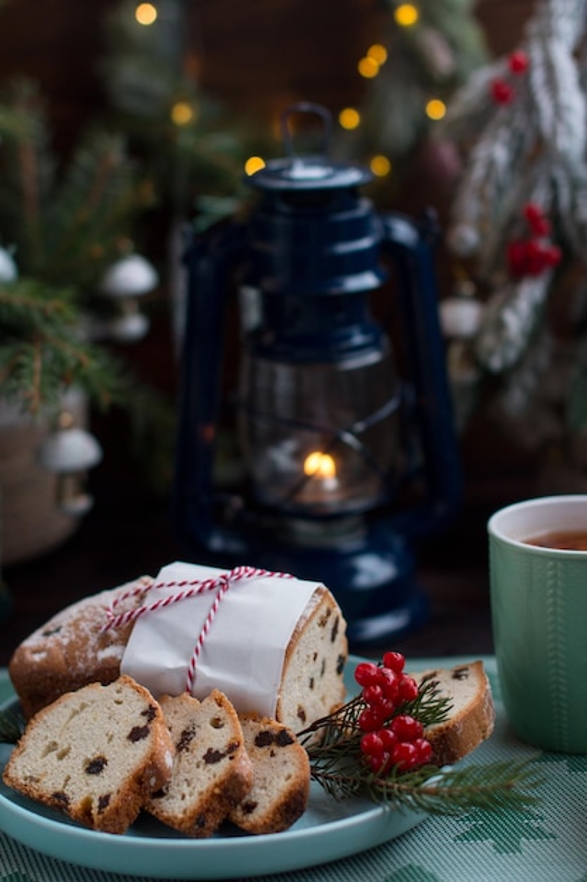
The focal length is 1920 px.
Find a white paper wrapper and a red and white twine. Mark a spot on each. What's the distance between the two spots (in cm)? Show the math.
White paper wrapper: at (225, 641), depth ≈ 74.2 cm
Red and white twine: at (185, 595), depth ≈ 76.2 cm
Offset across the image ≈ 2.4 cm
Depth offset = 76.2 − 74.2 = 2.0 cm
Straight-line distance = √(offset across the image² + depth offset²) = √(2.4² + 2.0²) = 3.1 cm
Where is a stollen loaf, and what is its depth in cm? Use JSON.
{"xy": [196, 641], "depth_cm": 74.7}
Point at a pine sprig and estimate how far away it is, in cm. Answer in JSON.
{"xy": [417, 782], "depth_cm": 70.1}
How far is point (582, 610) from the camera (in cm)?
75.4
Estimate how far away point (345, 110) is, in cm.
111.9
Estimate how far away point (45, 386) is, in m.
0.905
